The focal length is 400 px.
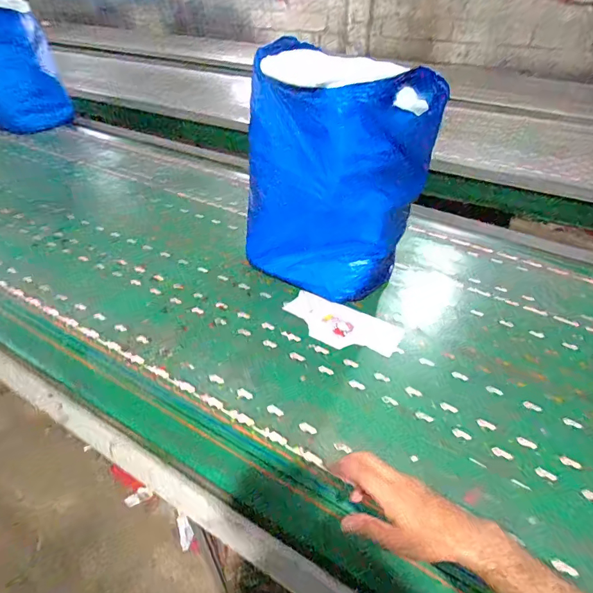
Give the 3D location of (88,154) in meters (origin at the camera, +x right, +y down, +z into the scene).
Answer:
(-1.077, -0.732, 2.074)

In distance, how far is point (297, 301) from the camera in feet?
3.607

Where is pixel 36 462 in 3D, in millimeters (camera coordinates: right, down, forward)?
(-1058, 674, 1630)

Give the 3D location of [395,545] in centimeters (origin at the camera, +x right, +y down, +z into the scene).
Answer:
(10.8, 27.3, 44.1)

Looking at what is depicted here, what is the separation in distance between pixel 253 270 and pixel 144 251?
1.285 ft

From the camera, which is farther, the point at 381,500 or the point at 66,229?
the point at 66,229

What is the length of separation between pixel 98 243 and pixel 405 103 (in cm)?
104.3

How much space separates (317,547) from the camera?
2.085ft

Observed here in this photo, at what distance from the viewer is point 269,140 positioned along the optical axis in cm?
105.5

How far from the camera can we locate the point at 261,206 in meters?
1.144

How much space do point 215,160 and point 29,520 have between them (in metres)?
1.746

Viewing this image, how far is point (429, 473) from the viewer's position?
2.455 feet

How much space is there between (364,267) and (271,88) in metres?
0.503

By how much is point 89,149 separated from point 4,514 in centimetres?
172.2

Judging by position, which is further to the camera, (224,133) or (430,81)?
(224,133)

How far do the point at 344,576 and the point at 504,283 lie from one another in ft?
3.452

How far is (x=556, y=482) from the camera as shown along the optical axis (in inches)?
29.23

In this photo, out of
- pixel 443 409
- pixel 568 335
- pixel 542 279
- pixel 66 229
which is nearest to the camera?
pixel 443 409

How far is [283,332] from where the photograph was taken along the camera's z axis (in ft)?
3.344

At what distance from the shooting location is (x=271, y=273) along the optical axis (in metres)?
1.169

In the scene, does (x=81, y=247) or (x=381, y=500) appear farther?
(x=81, y=247)

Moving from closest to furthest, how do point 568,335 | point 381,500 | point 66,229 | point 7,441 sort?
1. point 381,500
2. point 568,335
3. point 66,229
4. point 7,441

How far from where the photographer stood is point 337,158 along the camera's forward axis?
36.99 inches
